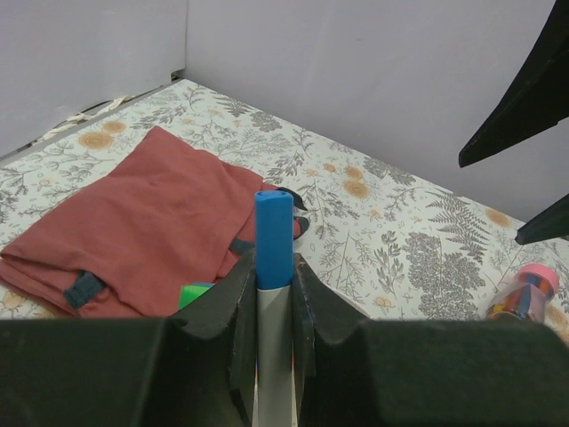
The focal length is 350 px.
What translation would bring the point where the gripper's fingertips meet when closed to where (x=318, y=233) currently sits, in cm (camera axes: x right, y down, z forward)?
(5.0, 0.2, 26.6)

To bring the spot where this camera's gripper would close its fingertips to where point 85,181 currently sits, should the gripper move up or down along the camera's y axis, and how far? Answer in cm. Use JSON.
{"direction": "up", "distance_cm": 5.7}

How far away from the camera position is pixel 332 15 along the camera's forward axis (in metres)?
0.530

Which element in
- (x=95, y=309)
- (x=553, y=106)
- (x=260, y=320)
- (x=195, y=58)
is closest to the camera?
(x=260, y=320)

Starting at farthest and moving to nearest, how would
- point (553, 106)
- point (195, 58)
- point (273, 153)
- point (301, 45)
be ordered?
point (195, 58) > point (301, 45) > point (273, 153) > point (553, 106)

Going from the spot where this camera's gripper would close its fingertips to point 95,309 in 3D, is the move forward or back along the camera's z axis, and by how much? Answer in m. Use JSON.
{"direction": "forward", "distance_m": 0.104}

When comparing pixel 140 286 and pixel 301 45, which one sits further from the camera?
pixel 301 45

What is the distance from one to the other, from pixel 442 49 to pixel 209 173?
0.386 metres

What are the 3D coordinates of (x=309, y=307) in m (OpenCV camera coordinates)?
(0.008, 0.023, 0.087)

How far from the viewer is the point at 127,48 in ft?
1.739

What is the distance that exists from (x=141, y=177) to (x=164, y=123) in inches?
6.97

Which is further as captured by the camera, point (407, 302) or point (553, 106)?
point (407, 302)

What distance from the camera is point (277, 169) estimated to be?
49.2 centimetres

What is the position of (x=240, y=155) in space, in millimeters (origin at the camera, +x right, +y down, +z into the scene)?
(-53, -87, 496)

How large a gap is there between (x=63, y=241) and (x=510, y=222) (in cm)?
60.1

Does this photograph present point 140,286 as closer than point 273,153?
Yes

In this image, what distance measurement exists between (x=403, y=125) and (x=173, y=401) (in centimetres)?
60.7

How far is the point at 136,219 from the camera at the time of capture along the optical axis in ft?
1.050

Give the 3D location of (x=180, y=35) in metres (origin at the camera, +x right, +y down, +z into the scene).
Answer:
(-0.174, -0.326, 0.622)

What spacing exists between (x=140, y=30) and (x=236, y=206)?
36.1 cm

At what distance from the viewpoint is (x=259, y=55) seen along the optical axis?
606 mm

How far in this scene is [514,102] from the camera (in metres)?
0.207

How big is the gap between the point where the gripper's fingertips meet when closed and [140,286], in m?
0.182

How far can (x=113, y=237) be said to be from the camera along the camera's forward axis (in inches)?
11.87

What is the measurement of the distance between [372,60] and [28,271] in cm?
52.6

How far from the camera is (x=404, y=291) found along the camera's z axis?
1.245 feet

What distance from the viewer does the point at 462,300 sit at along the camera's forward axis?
1.285 feet
